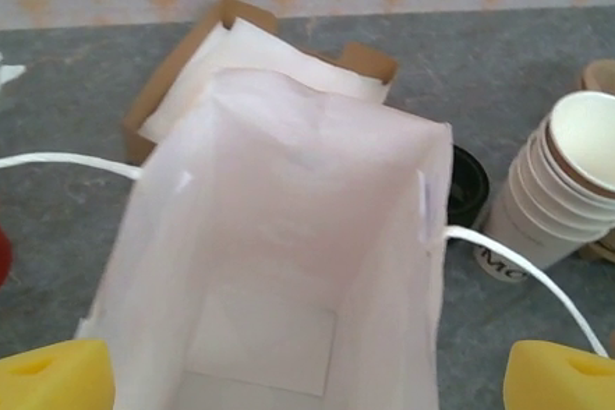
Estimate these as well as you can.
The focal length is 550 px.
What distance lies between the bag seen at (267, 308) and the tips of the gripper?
~14.9 inches
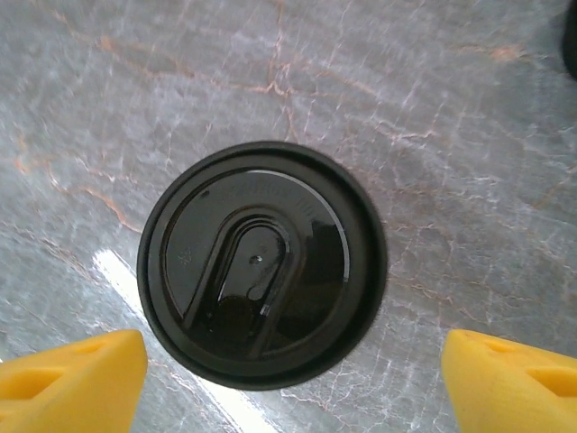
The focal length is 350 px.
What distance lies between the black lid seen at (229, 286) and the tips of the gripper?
~1.5 inches
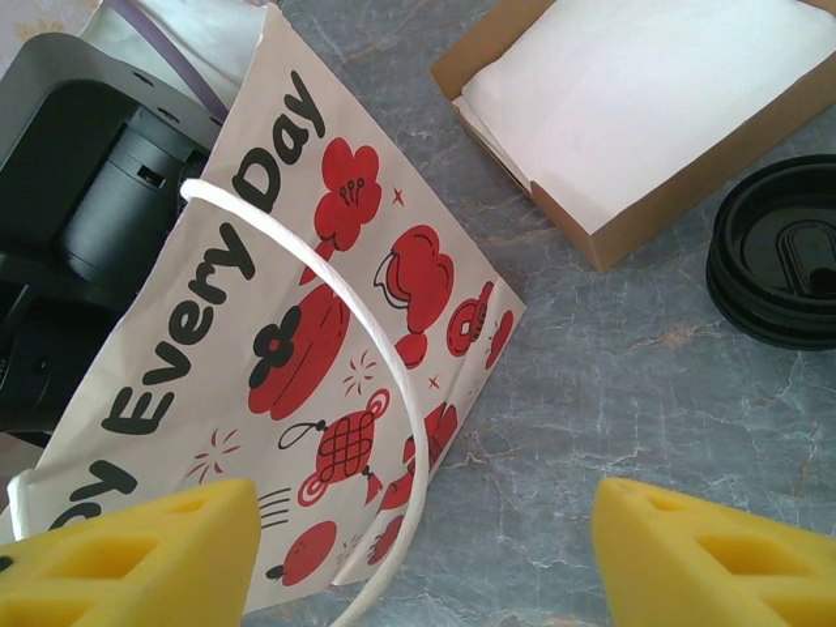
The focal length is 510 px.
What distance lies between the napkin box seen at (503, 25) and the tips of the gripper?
~16.3 inches
